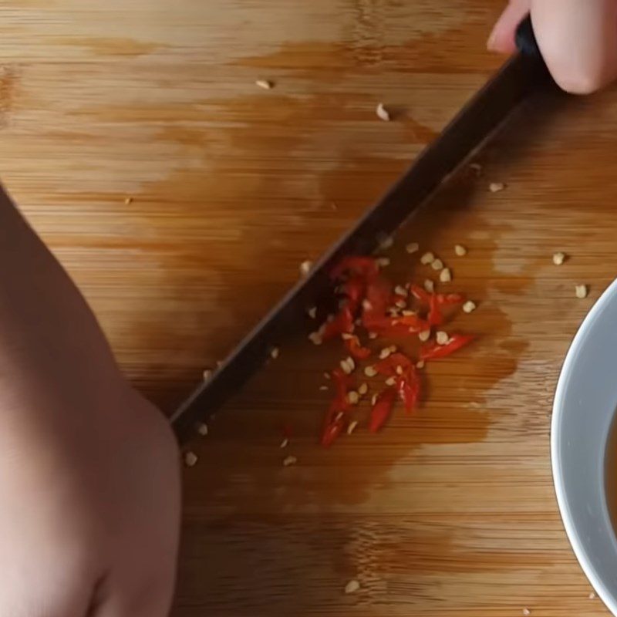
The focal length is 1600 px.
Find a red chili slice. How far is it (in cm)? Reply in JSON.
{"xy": [445, 348], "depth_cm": 53.4}
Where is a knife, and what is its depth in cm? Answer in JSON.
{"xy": [375, 223], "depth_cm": 53.7}
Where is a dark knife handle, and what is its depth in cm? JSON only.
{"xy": [527, 38], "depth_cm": 52.8}
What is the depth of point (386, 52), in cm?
55.4
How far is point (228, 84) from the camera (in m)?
0.55
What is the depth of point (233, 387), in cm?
53.3
